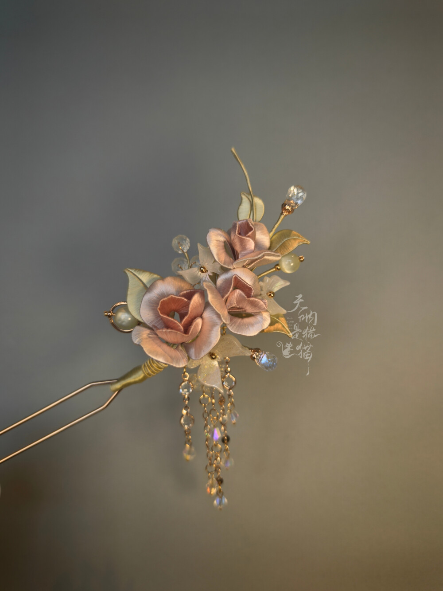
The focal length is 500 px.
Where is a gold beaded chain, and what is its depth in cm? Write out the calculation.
Pixel: (208, 438)
Edge pixels: (203, 388), (211, 494)
Size in the image = √((211 - 203)² + (494 - 388)²) = 106 px
Real size ≈ 5.5 cm
Distance = focal length × real size / size in the image = 500 × 5.5 / 106 = 25.9 cm
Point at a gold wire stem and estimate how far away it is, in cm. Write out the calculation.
Pixel: (247, 181)
Edge pixels: (235, 147), (254, 220)
Size in the image = √((254 - 235)² + (220 - 147)²) = 75 px
Real size ≈ 3.5 cm
Distance = focal length × real size / size in the image = 500 × 3.5 / 75 = 23.3 cm
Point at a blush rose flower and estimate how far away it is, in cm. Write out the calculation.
Pixel: (176, 322)
Edge pixels: (158, 279), (194, 358)
Size in the image = √((194 - 158)² + (358 - 279)²) = 87 px
Real size ≈ 3.9 cm
Distance = focal length × real size / size in the image = 500 × 3.9 / 87 = 22.4 cm
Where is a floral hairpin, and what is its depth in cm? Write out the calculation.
Pixel: (211, 316)
Edge pixels: (184, 455), (243, 165)
Size in the image = √((243 - 184)² + (455 - 165)²) = 296 px
Real size ≈ 13.9 cm
Distance = focal length × real size / size in the image = 500 × 13.9 / 296 = 23.5 cm
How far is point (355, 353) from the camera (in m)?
0.347
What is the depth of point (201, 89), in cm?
33.5
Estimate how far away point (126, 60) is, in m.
0.328
